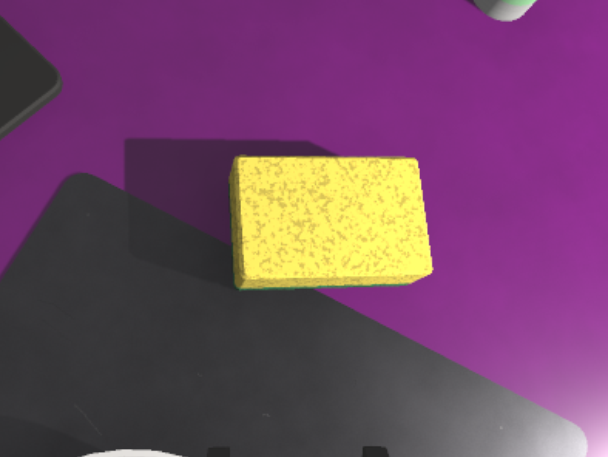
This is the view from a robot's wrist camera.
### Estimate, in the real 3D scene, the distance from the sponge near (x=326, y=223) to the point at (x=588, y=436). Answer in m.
0.197

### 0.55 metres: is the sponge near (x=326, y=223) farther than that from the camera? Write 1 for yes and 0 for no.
0

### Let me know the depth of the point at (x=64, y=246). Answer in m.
0.276

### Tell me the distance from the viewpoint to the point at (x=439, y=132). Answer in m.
0.356

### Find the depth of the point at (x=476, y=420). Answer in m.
0.302

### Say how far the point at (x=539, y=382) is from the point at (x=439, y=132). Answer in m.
0.163

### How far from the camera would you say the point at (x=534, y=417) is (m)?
0.311

